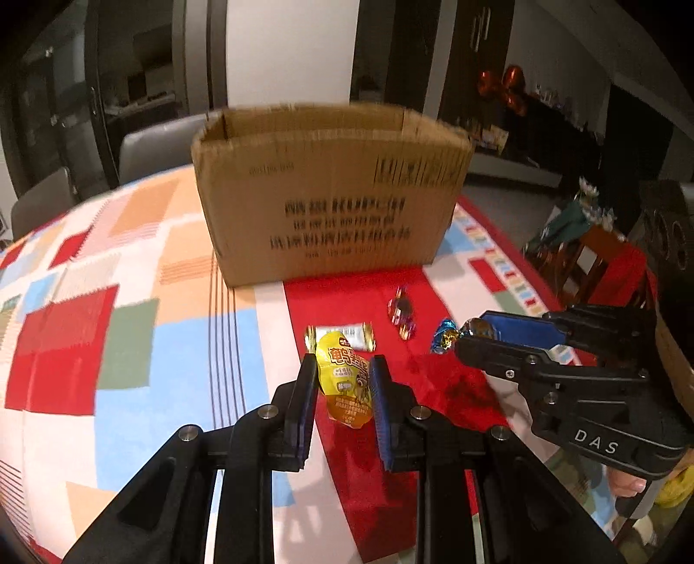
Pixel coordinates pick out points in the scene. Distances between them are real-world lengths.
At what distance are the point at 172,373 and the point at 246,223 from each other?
146 millimetres

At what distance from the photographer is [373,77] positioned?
102.72 inches

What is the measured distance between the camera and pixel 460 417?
0.190 metres

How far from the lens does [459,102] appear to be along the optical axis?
5.850 feet

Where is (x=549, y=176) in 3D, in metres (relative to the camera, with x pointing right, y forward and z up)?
(2.444, 2.228, 1.403)

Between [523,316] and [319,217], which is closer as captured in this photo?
[523,316]

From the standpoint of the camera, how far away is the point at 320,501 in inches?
5.64

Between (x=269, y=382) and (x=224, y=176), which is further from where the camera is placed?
(x=269, y=382)

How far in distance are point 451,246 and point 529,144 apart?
3.055 m

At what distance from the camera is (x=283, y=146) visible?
0.521 ft

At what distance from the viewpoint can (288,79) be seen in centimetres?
91.0

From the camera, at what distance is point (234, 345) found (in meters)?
0.219

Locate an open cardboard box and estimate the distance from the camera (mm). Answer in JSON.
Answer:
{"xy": [330, 191], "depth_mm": 196}

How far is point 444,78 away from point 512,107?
65.5 centimetres

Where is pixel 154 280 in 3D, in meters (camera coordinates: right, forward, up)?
(-0.224, 0.258, 0.017)

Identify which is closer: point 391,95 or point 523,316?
point 523,316

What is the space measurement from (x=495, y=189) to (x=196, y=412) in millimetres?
2919

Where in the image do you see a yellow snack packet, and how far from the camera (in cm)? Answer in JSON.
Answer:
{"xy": [345, 382], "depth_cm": 10.6}

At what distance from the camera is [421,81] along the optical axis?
6.355 feet
